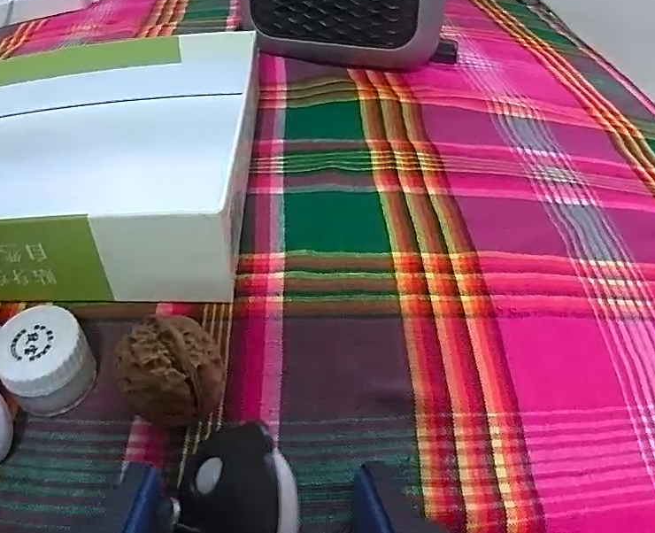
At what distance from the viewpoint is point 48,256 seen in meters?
0.144

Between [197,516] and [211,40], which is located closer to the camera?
[197,516]

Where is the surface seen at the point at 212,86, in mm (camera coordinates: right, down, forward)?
(-54, -91, 258)

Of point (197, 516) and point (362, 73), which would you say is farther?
point (362, 73)

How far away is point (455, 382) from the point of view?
0.147 m

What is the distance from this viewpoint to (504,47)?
1.192ft

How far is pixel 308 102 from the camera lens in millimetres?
266

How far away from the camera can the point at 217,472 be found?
0.102 meters

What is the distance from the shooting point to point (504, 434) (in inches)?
5.35

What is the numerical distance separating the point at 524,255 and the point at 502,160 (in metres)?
0.064

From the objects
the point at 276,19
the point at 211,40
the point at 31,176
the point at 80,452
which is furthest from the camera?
the point at 276,19

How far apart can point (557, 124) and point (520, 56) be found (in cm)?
10.9

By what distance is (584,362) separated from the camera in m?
0.155

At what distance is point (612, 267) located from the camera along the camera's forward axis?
0.189 metres

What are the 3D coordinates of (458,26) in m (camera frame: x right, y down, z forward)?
(0.107, -0.190, 0.392)

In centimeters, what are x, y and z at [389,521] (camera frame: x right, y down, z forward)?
(1.2, 4.5, 9.1)

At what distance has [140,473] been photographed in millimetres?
98

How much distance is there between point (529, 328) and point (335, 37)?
0.195 m

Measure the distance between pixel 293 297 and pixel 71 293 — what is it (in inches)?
2.74

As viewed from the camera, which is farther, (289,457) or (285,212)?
(285,212)

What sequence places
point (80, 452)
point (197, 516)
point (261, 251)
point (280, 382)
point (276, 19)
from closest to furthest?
1. point (197, 516)
2. point (80, 452)
3. point (280, 382)
4. point (261, 251)
5. point (276, 19)

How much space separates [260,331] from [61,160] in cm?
13.6

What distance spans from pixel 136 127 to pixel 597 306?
0.210m
